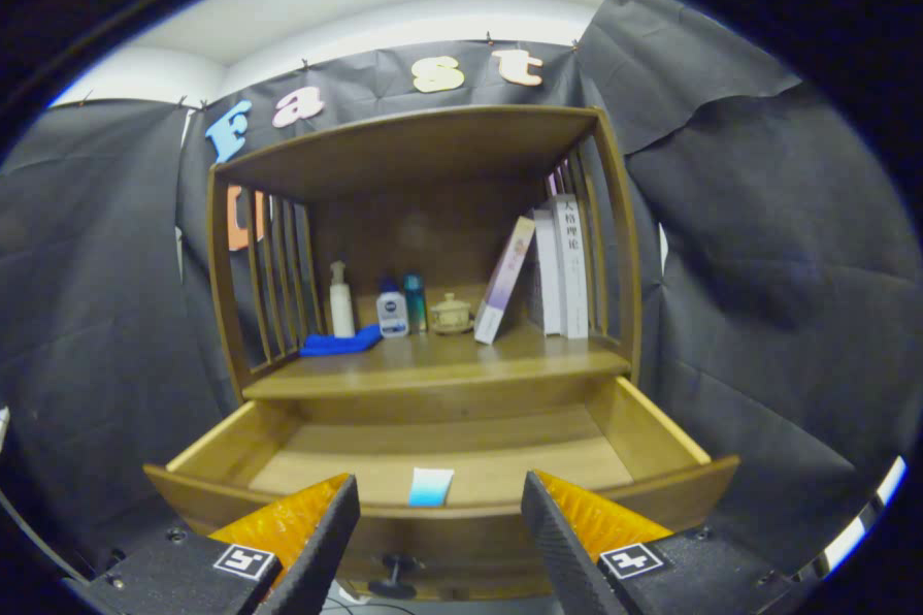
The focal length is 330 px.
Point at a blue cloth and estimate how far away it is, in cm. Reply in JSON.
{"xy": [340, 342], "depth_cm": 59.4}
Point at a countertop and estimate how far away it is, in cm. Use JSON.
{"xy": [436, 368], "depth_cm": 44.1}
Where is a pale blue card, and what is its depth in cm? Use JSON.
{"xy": [430, 486], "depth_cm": 34.2}
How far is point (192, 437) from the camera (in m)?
0.94
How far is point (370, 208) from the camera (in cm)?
65.8
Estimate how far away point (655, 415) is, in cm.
27.2
